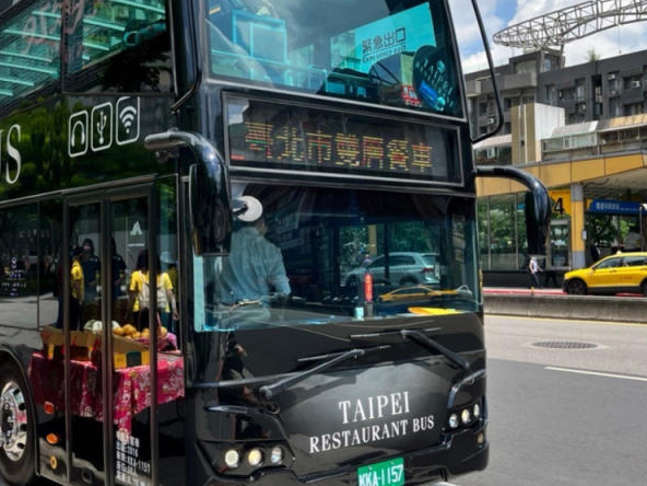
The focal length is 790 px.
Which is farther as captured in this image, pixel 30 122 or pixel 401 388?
pixel 30 122

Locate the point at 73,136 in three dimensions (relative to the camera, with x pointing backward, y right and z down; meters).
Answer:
(-5.40, -1.76, -0.75)

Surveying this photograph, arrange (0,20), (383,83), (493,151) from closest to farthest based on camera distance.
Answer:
1. (383,83)
2. (0,20)
3. (493,151)

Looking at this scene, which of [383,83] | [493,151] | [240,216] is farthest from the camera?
[493,151]

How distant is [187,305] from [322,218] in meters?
1.02

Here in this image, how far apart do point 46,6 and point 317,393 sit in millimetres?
3724

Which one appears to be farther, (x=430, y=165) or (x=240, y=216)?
(x=430, y=165)

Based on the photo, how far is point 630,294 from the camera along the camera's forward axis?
91.6ft

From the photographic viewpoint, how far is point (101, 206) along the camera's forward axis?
5150 millimetres

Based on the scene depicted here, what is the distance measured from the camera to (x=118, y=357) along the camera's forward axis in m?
4.93

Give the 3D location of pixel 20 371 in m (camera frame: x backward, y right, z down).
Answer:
(-6.15, -2.43, 1.03)

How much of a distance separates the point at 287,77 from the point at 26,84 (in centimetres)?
258

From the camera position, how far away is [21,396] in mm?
6248

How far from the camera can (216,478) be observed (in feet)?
13.9

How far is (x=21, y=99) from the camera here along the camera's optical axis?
6116 mm

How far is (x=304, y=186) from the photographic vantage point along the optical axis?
468 cm

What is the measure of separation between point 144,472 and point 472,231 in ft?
9.12

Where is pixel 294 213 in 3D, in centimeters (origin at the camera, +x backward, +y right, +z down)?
(-463, -17, -17)

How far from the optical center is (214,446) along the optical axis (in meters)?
4.24

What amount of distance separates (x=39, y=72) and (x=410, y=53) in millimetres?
2818

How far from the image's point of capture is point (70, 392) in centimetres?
545

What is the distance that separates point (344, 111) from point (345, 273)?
100cm
